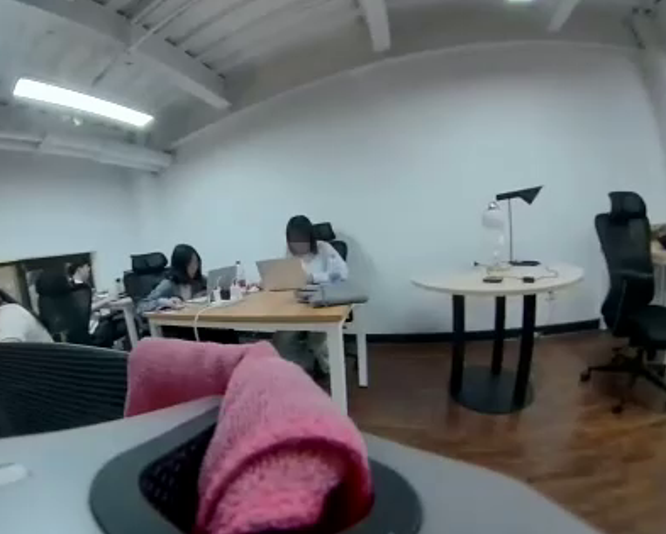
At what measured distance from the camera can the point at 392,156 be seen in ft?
7.135

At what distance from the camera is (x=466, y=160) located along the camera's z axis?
2.042 metres

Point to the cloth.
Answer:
(277, 456)

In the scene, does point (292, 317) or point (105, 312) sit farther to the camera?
point (105, 312)

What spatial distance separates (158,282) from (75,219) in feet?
5.683

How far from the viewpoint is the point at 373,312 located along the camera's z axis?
2395 millimetres

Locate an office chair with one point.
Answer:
[634, 292]

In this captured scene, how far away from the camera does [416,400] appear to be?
5.037ft

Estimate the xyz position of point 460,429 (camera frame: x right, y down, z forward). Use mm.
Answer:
(715, 839, 1227)

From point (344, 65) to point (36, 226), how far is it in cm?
359.7

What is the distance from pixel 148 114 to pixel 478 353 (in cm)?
339.7

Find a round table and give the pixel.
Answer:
[516, 285]

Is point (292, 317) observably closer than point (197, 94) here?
Yes

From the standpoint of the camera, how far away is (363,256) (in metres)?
2.342

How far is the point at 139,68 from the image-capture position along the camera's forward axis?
1589mm

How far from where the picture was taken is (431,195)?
2.147m

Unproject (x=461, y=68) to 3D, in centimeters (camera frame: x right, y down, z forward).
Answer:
(122.2, -169.4, 192.1)

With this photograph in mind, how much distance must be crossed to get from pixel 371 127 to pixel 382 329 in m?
1.810

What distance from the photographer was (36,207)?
154.4 cm
